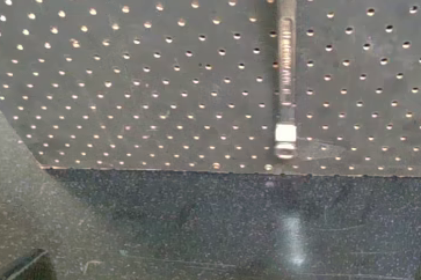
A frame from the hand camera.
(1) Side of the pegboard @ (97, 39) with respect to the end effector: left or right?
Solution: I'm going with left.
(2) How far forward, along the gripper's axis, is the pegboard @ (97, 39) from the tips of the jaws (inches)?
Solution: Around 8.6 inches forward.
